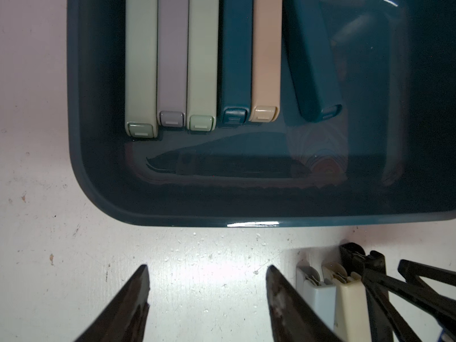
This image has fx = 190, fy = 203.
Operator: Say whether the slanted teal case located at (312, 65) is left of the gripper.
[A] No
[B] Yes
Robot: A
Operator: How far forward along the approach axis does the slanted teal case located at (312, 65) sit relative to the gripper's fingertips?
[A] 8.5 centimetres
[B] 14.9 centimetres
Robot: B
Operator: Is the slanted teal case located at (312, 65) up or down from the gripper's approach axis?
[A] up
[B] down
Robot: A
